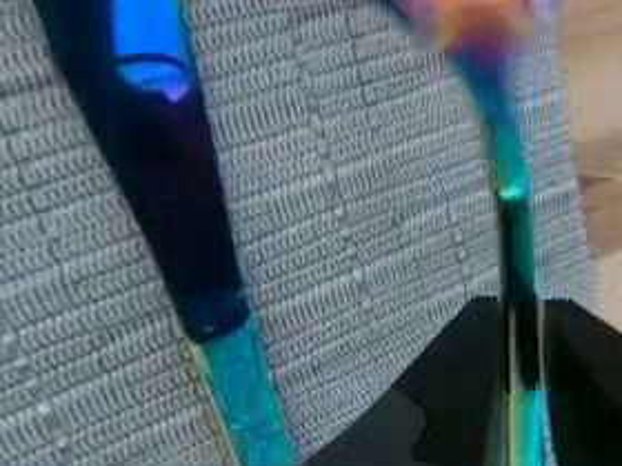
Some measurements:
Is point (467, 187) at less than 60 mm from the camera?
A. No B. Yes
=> A
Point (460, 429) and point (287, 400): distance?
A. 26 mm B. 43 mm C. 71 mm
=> C
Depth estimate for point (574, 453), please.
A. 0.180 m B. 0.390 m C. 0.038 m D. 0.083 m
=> D
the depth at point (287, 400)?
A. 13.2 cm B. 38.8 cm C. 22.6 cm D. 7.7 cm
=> A
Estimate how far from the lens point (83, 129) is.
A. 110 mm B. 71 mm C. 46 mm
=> A
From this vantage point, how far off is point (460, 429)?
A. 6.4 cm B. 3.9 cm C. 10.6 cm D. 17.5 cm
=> A
